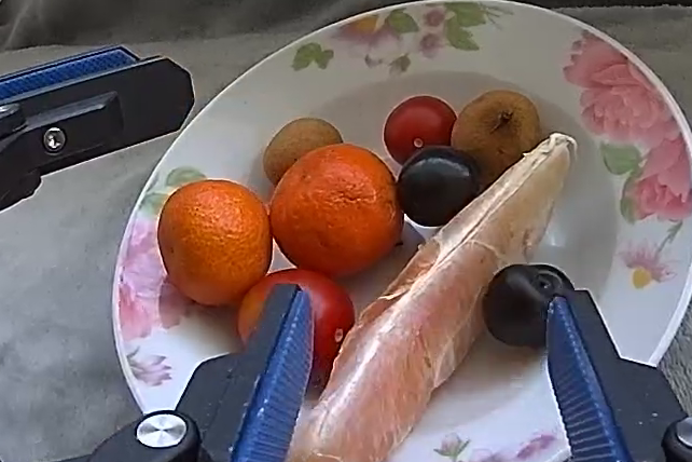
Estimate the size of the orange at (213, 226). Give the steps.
Actual size ≈ 3.6 cm
Edge pixels: (213, 179), (213, 304)
Size in pixels = 304 - 179 = 125 px
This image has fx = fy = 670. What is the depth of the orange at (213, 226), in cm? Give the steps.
Distance = focal length × actual size / size in pixels = 670 × 3.6 / 125 = 19.3 cm
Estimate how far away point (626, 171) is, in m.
0.182
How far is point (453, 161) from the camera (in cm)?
19.0
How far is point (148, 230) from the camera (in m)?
0.209
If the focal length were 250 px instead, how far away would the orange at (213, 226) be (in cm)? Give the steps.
Distance = focal length × actual size / size in pixels = 250 × 3.6 / 125 = 7.2 cm
